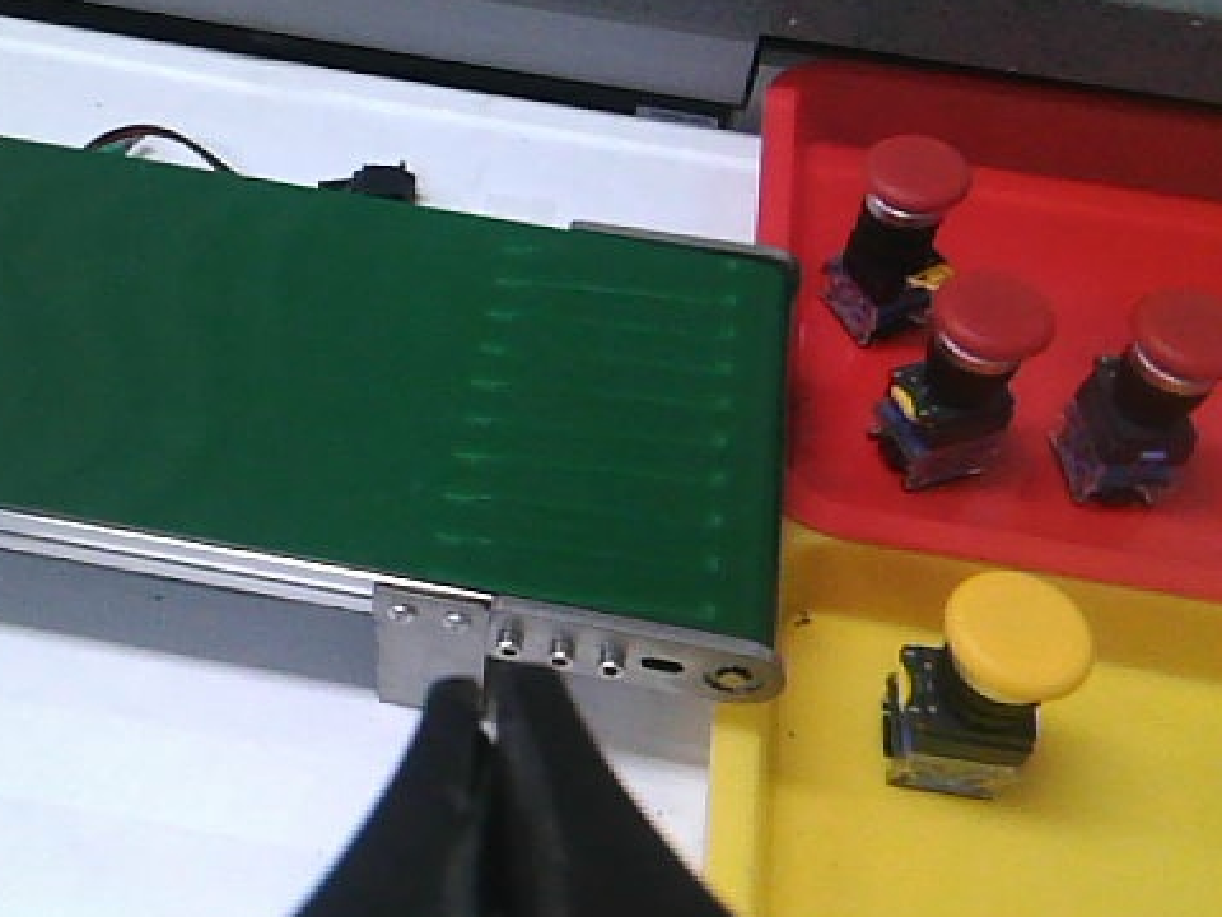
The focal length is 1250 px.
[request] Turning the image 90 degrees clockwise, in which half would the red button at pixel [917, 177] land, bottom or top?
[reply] bottom
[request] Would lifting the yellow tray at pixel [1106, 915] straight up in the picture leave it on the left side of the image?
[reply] no
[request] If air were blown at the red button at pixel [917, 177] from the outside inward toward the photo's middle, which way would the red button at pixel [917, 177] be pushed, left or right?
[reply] left
